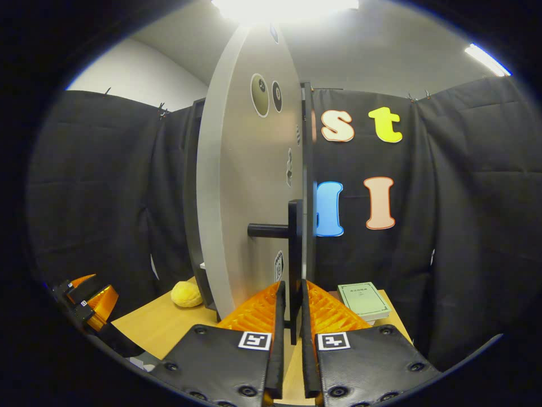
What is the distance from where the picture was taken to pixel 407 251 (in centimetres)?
66.7

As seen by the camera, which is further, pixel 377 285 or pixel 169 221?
pixel 169 221

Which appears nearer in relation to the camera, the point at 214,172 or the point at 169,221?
the point at 214,172

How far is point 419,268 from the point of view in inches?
24.44

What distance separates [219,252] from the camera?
96 mm

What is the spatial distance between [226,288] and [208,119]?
11.4 cm

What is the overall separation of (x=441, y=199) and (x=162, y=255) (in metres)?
1.57

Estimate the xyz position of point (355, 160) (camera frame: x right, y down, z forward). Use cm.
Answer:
(38.9, -23.2, 75.0)

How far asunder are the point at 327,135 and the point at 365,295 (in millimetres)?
813

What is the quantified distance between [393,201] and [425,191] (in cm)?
18.3

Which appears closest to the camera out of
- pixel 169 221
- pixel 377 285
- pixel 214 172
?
pixel 214 172

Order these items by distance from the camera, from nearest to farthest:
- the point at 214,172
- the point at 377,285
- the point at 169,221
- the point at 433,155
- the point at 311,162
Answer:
the point at 214,172
the point at 311,162
the point at 433,155
the point at 377,285
the point at 169,221

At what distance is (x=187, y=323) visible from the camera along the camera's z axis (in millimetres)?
482

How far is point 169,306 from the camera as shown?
0.56m

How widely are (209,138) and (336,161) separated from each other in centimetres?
77.3

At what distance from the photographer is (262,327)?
0.08 m

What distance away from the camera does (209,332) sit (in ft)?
0.21

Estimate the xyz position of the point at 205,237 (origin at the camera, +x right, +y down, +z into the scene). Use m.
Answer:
(-0.038, 0.021, 0.098)

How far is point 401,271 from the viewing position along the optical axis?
68.0 cm

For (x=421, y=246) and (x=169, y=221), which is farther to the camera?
(x=169, y=221)

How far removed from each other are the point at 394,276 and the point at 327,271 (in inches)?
14.74

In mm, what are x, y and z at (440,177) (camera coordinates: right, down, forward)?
(776, -149, 552)

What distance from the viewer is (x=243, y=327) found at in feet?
0.26
